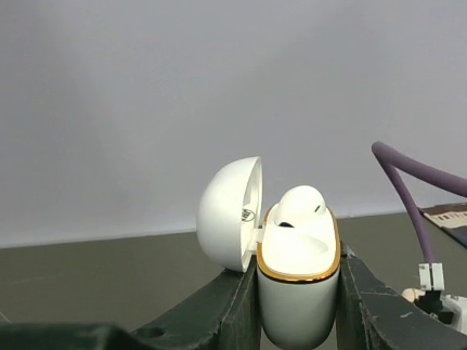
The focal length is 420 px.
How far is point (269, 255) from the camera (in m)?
0.114
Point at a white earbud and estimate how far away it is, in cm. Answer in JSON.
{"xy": [301, 206], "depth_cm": 13.3}
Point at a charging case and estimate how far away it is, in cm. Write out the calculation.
Location: (298, 258)
Endpoints: (221, 169), (333, 319)
Apparent size = sqrt((333 - 221)^2 + (319 - 169)^2) = 187 px
Real size: about 5.3 cm
Distance from the camera = focal length * real size / apparent size = 420 * 5.3 / 187 = 11.9 cm
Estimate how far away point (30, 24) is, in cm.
50.2
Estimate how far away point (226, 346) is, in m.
0.073
